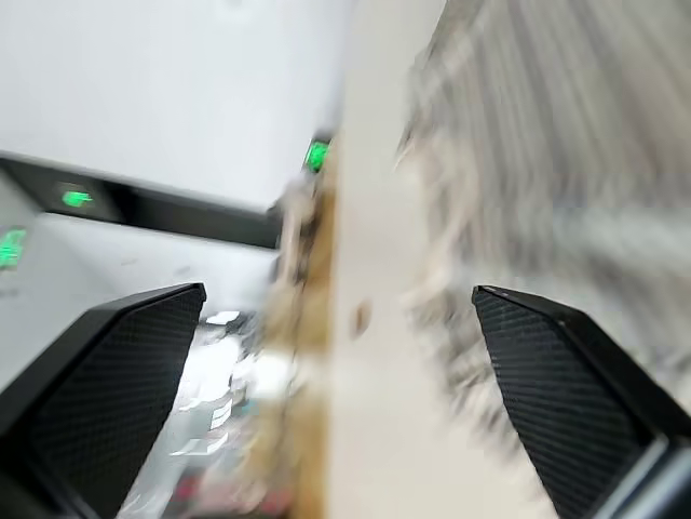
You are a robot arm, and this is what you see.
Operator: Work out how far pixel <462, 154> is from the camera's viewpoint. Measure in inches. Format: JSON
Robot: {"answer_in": 9.9}
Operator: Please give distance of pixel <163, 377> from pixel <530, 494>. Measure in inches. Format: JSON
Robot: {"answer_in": 6.8}
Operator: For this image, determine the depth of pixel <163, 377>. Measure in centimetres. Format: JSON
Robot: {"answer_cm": 7.7}
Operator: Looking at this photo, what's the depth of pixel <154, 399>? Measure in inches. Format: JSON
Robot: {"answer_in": 2.9}
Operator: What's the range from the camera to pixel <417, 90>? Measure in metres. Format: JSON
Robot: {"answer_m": 0.349}
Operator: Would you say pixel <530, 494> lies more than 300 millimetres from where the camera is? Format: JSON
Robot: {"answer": false}
